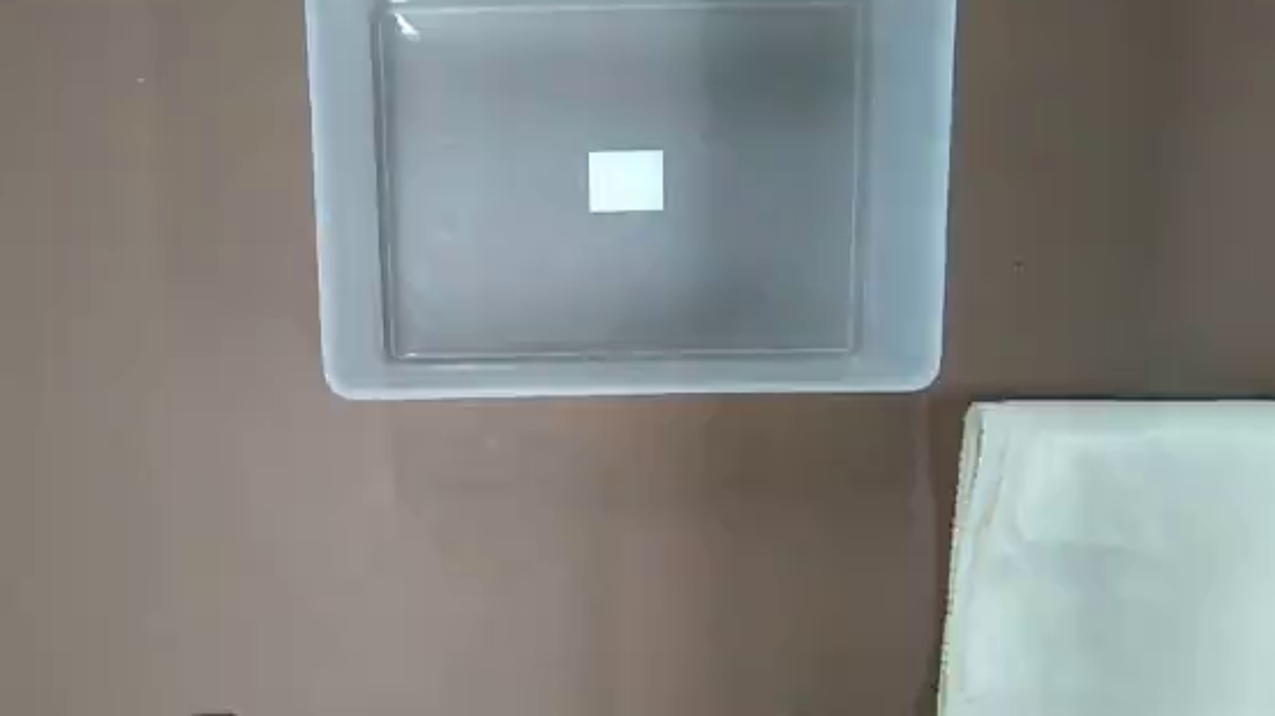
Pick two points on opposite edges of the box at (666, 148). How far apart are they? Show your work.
True span ≈ 32.5 cm
Edge pixels: (313, 155), (951, 144)
Apparent span = √((951 - 313)² + (155 - 144)²) = 638 px
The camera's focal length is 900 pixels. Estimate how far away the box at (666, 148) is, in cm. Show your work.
Distance = focal length · true span / apparent span = 900 · 32.5 / 638 = 45.8 cm
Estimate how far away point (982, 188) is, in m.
0.55
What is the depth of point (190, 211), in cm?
55.8
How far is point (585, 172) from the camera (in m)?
0.55
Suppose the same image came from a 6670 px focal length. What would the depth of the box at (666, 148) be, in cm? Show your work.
Distance = focal length · true span / apparent span = 6670 · 32.5 / 638 = 339.8 cm
